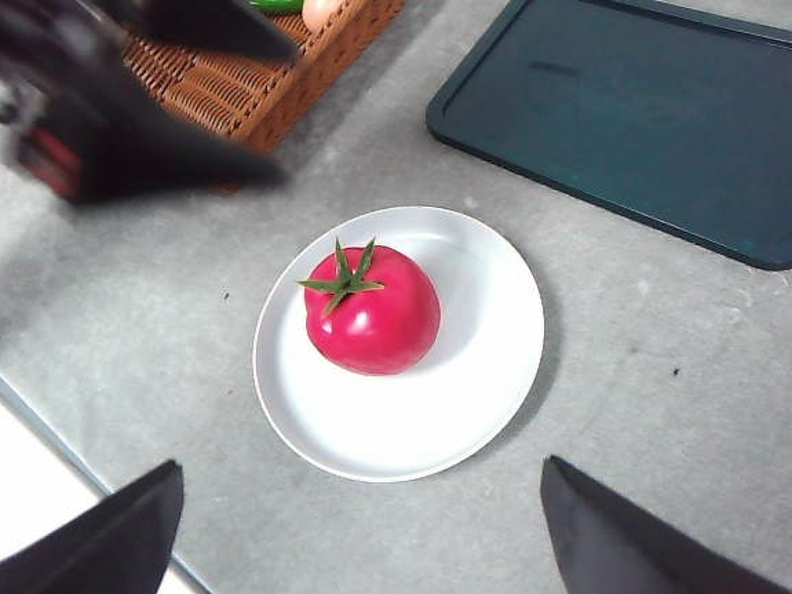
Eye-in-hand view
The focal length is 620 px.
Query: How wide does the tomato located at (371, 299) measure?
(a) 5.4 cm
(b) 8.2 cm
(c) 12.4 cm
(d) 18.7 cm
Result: b
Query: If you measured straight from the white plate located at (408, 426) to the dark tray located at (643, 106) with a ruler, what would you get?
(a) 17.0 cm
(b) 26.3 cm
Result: b
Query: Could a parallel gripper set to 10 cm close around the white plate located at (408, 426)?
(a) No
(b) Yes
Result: a
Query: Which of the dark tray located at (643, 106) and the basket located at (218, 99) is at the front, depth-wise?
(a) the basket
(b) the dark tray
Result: b
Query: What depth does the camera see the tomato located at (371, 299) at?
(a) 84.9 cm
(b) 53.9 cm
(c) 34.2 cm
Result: c
